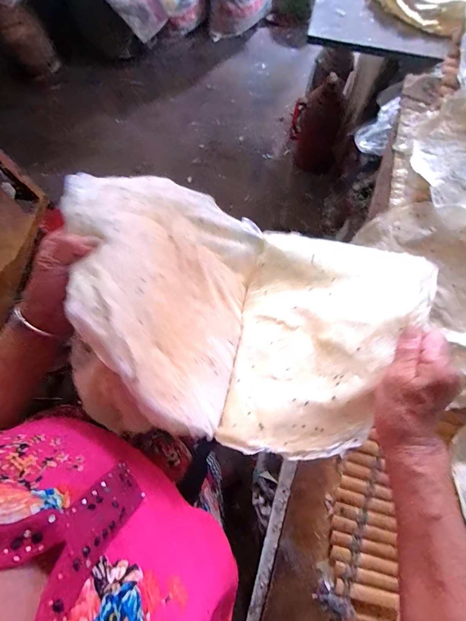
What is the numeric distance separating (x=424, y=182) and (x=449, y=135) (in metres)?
0.10

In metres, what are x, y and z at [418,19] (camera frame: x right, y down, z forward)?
(0.413, -0.649, 0.673)

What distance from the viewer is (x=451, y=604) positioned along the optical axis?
197 mm

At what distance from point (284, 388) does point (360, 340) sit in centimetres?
9.5

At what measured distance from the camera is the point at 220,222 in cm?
47.2

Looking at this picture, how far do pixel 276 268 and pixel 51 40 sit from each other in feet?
6.28

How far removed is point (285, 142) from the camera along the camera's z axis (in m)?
1.49

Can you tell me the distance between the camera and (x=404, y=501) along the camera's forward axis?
9.22 inches

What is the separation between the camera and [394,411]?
9.79 inches

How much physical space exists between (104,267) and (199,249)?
0.17 meters

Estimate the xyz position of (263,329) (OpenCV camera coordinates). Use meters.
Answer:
(0.041, 0.026, 0.411)

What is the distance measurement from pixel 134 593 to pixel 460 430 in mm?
540

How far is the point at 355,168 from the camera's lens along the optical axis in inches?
48.01

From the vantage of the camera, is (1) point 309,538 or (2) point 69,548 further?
(1) point 309,538

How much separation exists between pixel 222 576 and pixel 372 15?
1045mm

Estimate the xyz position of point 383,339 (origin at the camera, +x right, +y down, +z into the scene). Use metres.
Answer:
(0.150, 0.029, 0.300)

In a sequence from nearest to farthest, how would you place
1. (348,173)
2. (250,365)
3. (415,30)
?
(250,365) → (415,30) → (348,173)

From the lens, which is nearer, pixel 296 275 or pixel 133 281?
pixel 133 281

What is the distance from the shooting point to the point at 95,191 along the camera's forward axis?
0.33 meters

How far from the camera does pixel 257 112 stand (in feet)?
5.00

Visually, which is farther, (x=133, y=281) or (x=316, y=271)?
(x=316, y=271)

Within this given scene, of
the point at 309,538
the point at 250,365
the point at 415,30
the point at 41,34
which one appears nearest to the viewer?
the point at 250,365

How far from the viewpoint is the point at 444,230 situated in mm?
505
